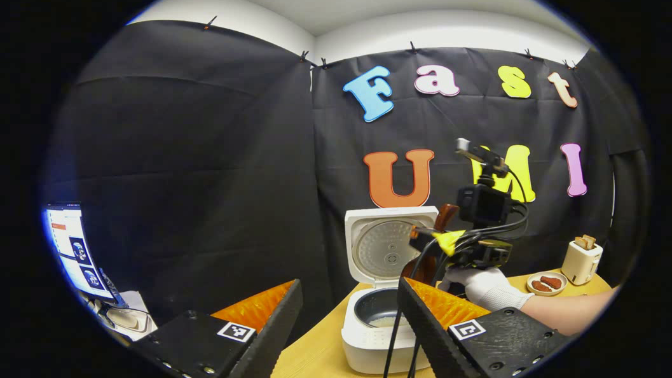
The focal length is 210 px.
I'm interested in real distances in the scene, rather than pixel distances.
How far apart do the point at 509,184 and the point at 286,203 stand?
0.950 m

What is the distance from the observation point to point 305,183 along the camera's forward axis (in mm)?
912

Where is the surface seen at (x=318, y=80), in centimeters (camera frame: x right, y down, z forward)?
(-11.5, -69.3, 99.4)

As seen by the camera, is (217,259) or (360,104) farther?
(360,104)

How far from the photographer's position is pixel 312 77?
1.003 meters

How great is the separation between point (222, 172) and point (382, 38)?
1.335m

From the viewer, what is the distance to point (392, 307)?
0.456 m

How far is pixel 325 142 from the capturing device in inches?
38.15

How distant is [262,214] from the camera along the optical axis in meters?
0.753

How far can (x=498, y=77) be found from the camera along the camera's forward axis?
0.594m

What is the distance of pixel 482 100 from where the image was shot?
2.162 feet

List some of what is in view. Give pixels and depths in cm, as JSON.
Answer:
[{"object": "rice cooker", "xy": [376, 337], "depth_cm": 28.9}]

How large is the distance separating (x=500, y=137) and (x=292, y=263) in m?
1.108

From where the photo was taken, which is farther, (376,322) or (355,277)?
(355,277)

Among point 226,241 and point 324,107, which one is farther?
point 324,107

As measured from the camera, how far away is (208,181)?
60.6 centimetres

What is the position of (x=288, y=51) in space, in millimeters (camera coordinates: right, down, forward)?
(-281, -838, 839)

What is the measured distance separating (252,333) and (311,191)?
2.868ft
